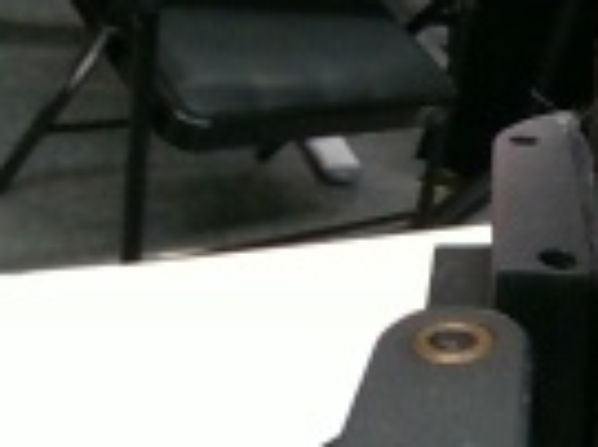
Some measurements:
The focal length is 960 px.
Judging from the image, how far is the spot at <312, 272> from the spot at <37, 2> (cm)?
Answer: 151.8 centimeters.
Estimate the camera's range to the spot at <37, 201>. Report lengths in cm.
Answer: 149.2 centimeters.
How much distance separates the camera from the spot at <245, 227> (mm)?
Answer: 1540 millimeters.
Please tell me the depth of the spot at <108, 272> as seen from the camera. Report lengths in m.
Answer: 0.505 meters.
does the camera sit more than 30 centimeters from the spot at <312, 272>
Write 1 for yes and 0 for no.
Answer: 1
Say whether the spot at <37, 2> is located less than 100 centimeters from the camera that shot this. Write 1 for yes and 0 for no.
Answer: 0
